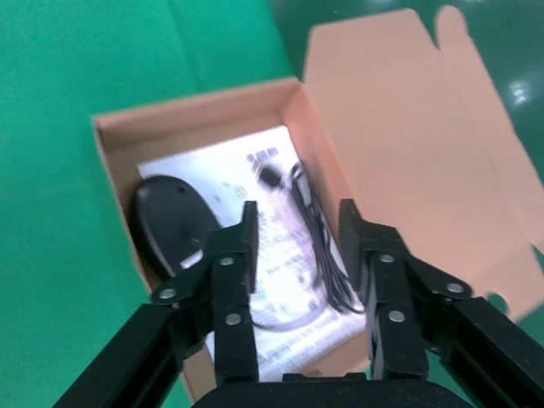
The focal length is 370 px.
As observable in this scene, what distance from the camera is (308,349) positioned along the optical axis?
0.312 m

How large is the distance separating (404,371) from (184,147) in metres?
0.267

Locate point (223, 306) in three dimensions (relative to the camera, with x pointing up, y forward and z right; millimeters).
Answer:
(-29, 105, -14)

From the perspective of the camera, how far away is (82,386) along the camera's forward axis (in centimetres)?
8.0

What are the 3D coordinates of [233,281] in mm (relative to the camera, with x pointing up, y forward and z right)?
(-24, 115, -12)

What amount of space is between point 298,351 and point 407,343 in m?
0.237

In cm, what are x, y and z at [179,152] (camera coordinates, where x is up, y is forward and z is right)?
(4.3, 31.1, -7.7)

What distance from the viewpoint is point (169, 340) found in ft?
0.335

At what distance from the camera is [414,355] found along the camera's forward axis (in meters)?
0.086

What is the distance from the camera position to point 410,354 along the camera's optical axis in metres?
0.086

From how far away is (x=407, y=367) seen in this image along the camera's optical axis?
0.083 meters

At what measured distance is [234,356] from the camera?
0.089 metres

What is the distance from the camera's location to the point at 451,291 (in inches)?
4.27

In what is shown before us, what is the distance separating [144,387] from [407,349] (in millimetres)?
65

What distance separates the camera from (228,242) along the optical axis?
5.39 inches
